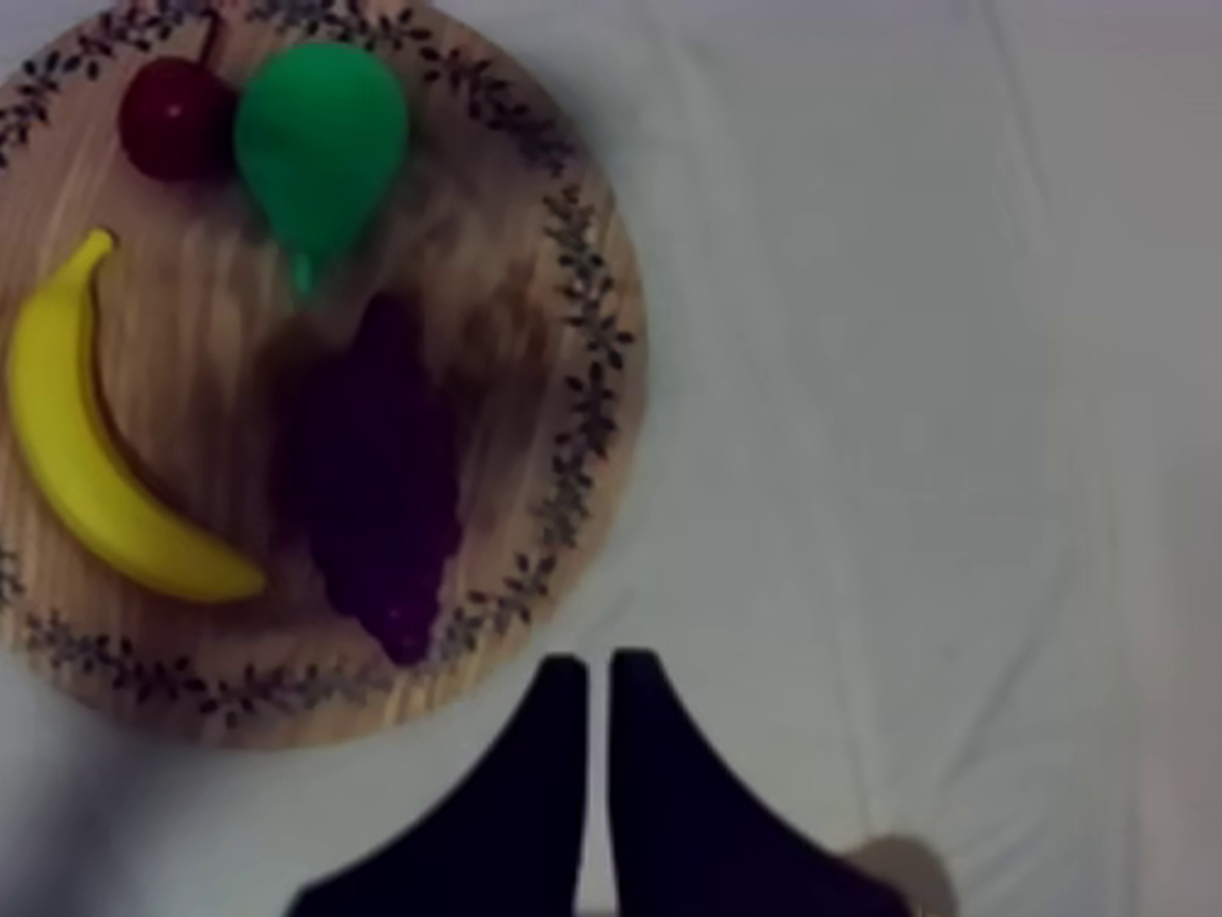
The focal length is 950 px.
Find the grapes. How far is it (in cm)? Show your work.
Location: (379, 476)
Endpoints: (371, 303), (371, 635)
Size in the image = 635 - 303 = 332 px
Physical size ~ 11.8 cm
Depth = focal length * physical size / size in the image = 950 * 11.8 / 332 = 33.8 cm
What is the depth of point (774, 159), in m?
0.403
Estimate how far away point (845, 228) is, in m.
0.417
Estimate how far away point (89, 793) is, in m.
0.319
